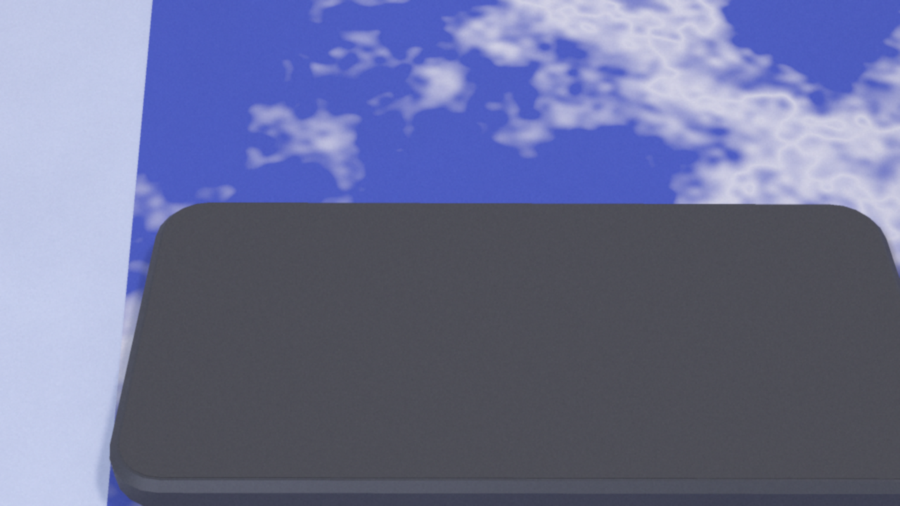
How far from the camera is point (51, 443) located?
236 mm

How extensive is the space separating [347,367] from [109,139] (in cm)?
9.3

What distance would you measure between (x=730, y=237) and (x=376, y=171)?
0.078 meters

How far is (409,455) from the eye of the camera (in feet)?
0.734

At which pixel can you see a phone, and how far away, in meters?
[514,357], 0.239 meters

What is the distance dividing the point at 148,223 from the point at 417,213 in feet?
0.188

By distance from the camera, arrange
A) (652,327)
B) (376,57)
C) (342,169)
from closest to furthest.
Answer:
(652,327) < (342,169) < (376,57)

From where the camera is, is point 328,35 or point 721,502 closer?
point 721,502

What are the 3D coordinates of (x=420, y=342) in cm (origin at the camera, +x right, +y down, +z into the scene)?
(-0.6, 1.7, 24.2)

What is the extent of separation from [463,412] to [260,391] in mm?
36

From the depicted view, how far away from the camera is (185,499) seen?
222 mm

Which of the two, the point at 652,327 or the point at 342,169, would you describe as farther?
the point at 342,169

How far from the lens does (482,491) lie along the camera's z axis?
0.724ft

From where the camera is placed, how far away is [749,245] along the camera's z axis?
26.0 cm

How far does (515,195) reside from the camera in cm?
28.2

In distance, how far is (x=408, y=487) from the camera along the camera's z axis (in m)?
0.221

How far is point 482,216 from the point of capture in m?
0.265

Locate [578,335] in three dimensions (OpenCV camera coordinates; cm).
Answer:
(2.4, 1.5, 24.3)
